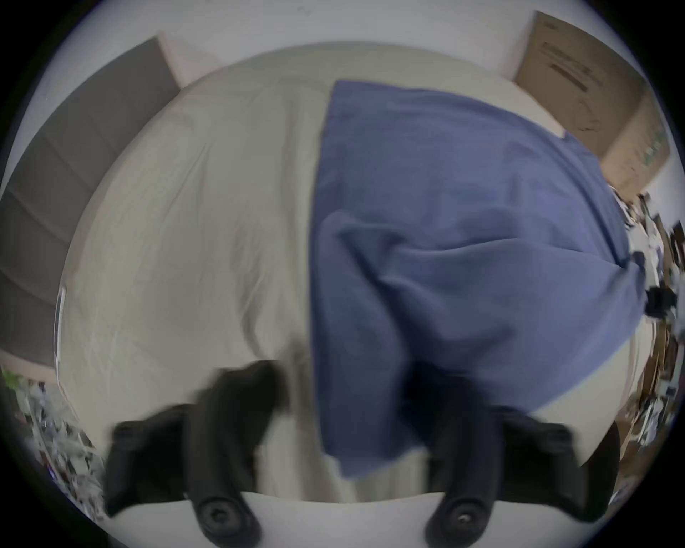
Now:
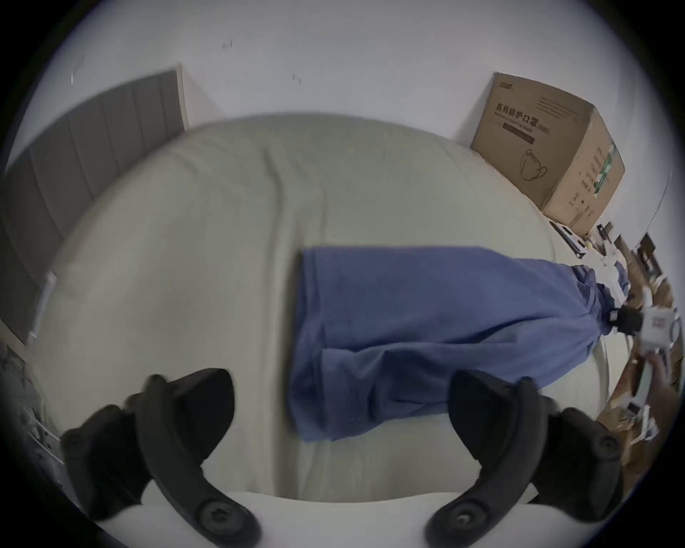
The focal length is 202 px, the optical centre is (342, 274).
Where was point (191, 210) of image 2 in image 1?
[188, 169]
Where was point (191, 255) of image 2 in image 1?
[191, 233]
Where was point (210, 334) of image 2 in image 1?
[234, 355]
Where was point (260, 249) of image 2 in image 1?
[289, 210]
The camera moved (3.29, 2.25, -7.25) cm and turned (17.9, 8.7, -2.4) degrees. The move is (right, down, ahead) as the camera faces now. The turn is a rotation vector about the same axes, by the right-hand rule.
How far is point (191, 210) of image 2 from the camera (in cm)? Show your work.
Same point in image 1: (188, 169)
Lens distortion: too large to triangulate
Depth by eye: about 23.8 cm
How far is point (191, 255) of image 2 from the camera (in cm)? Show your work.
Same point in image 1: (191, 233)
Lens distortion: too large to triangulate
Depth by eye: about 19.2 cm
